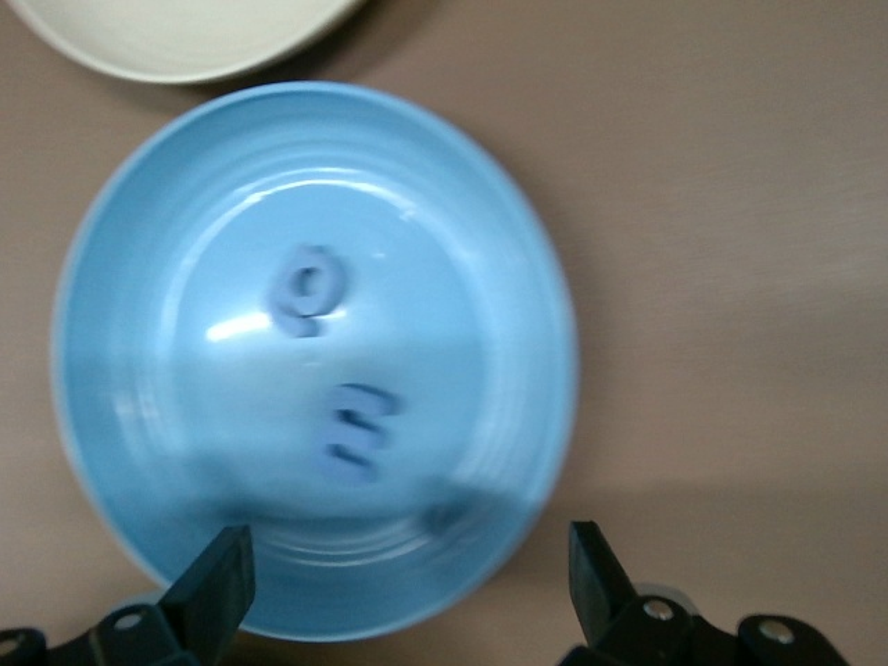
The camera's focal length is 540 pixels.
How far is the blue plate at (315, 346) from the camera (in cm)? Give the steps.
Real span ≈ 19.4 cm
Opposite edges: (81, 230), (551, 488)
Span in the image = √((551 − 81)² + (488 − 230)²) = 536 px
Depth = focal length × real span ÷ span in the image = 540 × 19.4 ÷ 536 = 19.5 cm
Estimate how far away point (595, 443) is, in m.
0.190
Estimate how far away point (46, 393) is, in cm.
24.4
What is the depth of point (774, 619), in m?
0.096
